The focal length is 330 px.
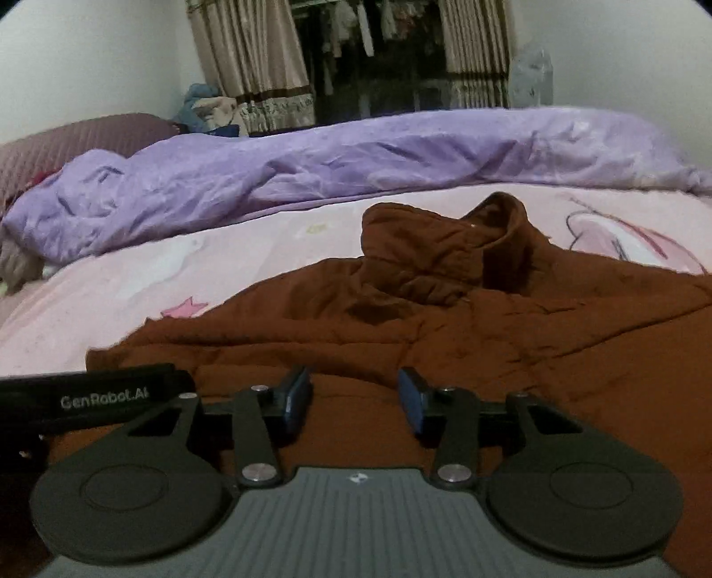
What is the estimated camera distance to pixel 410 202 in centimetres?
42.0

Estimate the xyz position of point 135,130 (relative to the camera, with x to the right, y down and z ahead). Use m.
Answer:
(-1.248, -0.929, 1.359)

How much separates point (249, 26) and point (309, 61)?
0.867 m

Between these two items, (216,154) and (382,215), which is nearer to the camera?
(382,215)

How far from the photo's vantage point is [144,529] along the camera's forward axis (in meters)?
0.035

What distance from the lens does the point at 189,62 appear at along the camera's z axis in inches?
77.45

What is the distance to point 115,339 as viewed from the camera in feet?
0.804

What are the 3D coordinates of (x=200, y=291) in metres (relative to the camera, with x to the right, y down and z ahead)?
(-0.155, -0.006, 0.299)

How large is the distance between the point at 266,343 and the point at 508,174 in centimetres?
44.9

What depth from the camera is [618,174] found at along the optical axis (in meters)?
0.392

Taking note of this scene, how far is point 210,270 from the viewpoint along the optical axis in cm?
33.6

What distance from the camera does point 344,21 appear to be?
83.89 inches

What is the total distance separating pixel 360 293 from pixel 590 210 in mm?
342

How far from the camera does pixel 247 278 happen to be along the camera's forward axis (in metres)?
0.305

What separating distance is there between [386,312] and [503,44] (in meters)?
2.680

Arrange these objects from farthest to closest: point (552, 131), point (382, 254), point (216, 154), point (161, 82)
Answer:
point (161, 82)
point (216, 154)
point (552, 131)
point (382, 254)

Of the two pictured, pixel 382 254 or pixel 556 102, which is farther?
pixel 556 102
